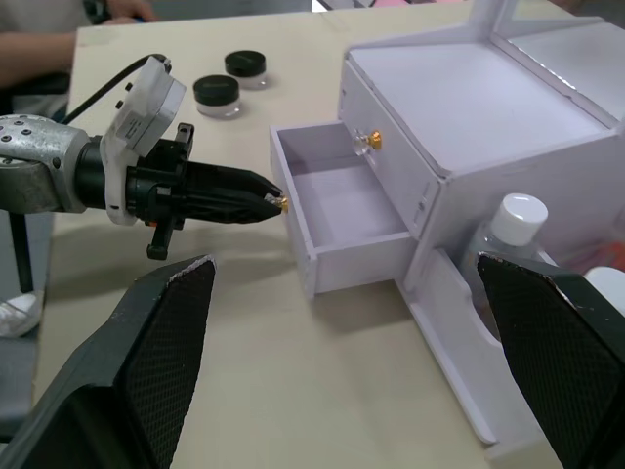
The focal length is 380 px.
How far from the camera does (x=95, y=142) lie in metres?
0.272

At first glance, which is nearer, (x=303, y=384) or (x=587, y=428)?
(x=587, y=428)

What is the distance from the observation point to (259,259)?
1.076 feet

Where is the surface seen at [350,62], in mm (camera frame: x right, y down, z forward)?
(29, -133, 299)

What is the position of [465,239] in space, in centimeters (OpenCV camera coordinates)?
(9.7, 0.5, 24.5)

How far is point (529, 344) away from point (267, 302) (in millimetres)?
239

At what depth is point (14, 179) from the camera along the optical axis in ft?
0.804

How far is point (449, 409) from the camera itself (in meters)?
0.256

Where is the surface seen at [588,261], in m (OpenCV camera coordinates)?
(0.219, 0.023, 0.302)

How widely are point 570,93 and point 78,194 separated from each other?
14.15 inches

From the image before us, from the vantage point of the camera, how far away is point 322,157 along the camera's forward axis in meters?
0.359

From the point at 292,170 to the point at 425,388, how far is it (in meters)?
0.213

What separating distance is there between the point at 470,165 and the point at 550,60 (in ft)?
0.520

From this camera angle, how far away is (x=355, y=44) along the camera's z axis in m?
0.295

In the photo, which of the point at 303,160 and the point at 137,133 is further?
the point at 303,160

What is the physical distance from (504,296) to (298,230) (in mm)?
195

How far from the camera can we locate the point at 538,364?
0.077 meters

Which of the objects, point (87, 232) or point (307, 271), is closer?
point (307, 271)

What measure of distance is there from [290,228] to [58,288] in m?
0.193

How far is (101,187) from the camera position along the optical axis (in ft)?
0.870

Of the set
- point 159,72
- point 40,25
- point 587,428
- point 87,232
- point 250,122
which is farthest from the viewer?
point 40,25

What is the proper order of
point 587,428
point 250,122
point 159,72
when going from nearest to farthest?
point 587,428 < point 159,72 < point 250,122

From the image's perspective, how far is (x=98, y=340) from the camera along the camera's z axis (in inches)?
2.47
